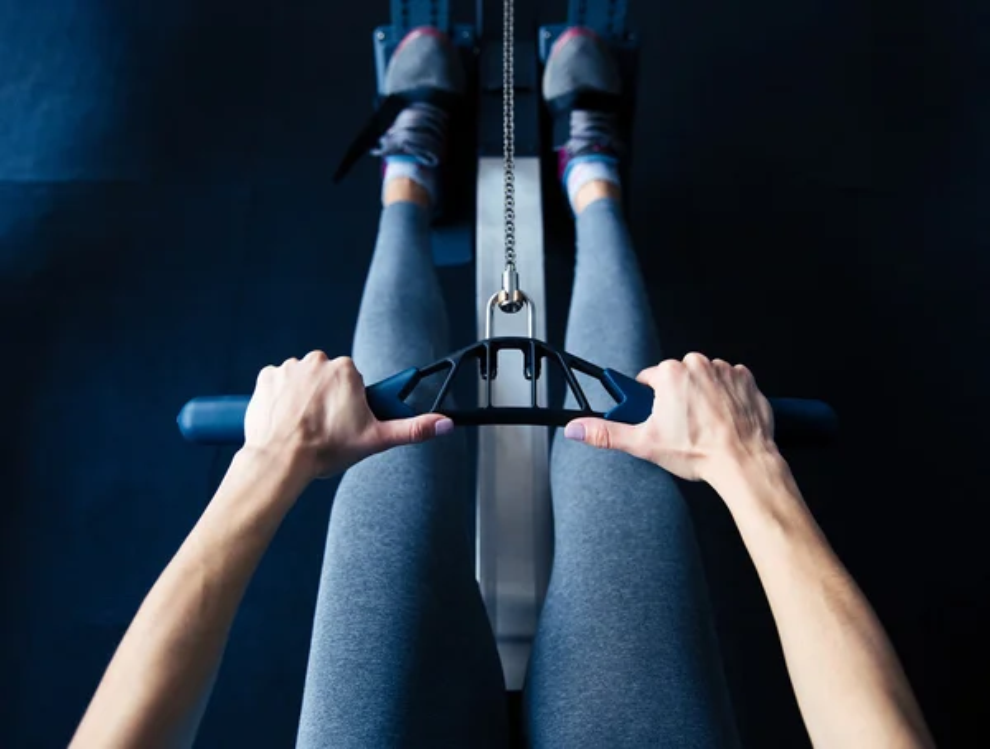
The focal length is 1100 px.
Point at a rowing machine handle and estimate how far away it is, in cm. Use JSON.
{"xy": [390, 405], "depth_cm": 79.1}
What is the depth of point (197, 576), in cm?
69.5
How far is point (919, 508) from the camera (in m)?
1.30
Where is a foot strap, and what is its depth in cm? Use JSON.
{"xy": [388, 121], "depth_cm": 128.0}
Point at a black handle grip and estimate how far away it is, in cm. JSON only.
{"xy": [786, 411], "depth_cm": 82.1}
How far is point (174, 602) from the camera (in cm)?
68.3
